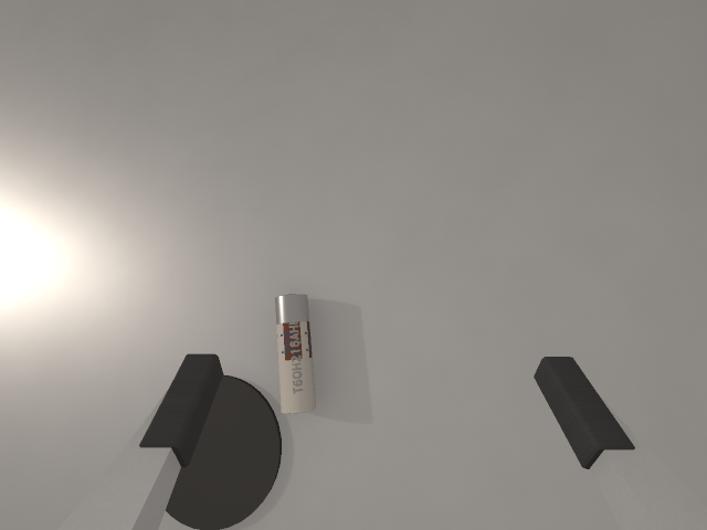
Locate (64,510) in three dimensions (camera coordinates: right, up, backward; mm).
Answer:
(-190, -162, -226)

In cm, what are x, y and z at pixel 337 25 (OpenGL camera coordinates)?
(-1.3, 19.3, -27.7)

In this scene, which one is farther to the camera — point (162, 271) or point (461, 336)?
point (162, 271)

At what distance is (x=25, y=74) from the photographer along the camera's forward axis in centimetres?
31.3

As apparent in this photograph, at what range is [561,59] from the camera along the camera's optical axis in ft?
0.80

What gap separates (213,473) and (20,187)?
0.28 metres

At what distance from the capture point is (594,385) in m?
0.20

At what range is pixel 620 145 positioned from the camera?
226 mm

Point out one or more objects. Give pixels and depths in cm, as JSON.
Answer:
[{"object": "battery", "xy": [295, 353], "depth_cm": 20.6}, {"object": "coaster", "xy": [229, 460], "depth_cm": 21.5}]

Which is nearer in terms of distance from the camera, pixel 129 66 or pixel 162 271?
pixel 162 271

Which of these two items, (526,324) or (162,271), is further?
(162,271)

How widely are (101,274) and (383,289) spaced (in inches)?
8.40

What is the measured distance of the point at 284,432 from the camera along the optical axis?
0.714 feet

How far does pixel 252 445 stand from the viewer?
215 mm

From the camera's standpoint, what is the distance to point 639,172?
0.725 feet

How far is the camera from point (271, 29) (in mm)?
285

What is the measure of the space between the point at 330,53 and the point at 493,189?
167mm

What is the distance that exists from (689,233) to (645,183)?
0.04 meters
